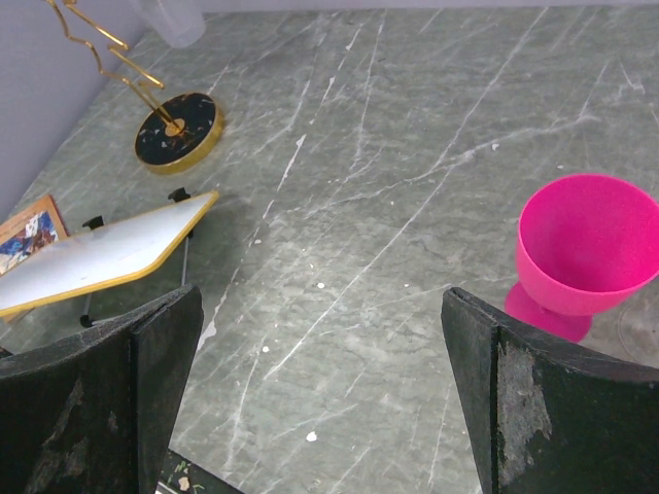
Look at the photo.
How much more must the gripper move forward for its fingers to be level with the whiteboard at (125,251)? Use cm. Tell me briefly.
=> 18.7 cm more.
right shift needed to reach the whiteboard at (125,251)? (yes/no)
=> No
